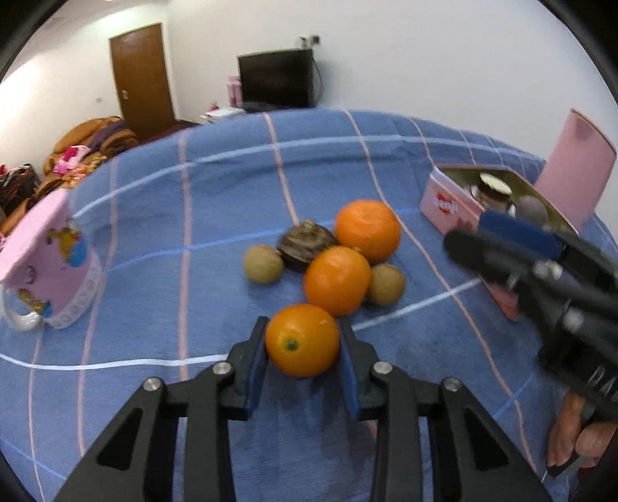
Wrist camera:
Q1. Please tell me whether point <320, 99> or point <119, 149> is farther from the camera.
1) point <320, 99>
2) point <119, 149>
A1. 2

Q2. Tell which is farther away: point <300, 446> or point <168, 227>.
1) point <300, 446>
2) point <168, 227>
A2. 2

Q3. Under 9 cm from the camera, point <238, 246>?
1) Yes
2) No
A3. 2

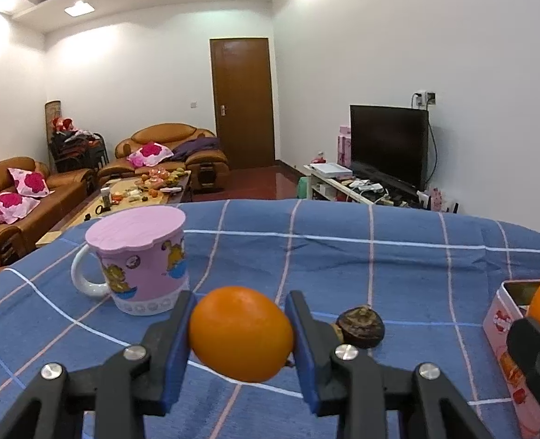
Q4. Please tell me whether point <161, 172> or point <253, 23> is farther from the camera.
1) point <161, 172>
2) point <253, 23>
A4. 2

Q5. Tell which is farther away: point <329, 88> or point <176, 48>.
1) point <176, 48>
2) point <329, 88>
A5. 1

Q6. Under 800 cm from the camera, point <228, 85>?
1) Yes
2) No
A6. 1

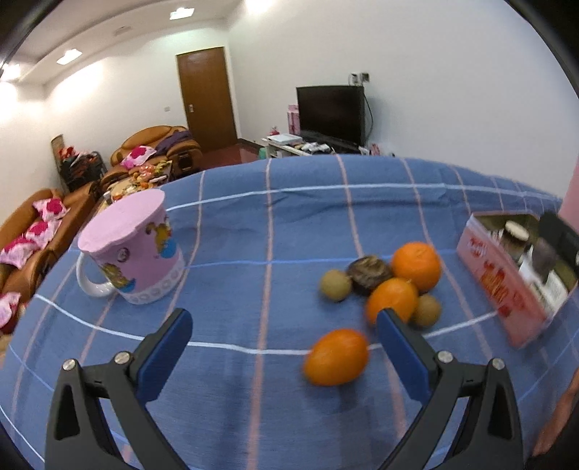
Q7. Please tell me whether point <164, 248> or point <344, 223> is farther from the camera.
1) point <344, 223>
2) point <164, 248>
A7. 1

Q8. Tell which is farther away: point <409, 163> or point <175, 244>.
1) point <409, 163>
2) point <175, 244>
A8. 1

Q9. Under 80 cm from the camera, point <380, 148>?
1) Yes
2) No
A9. 2

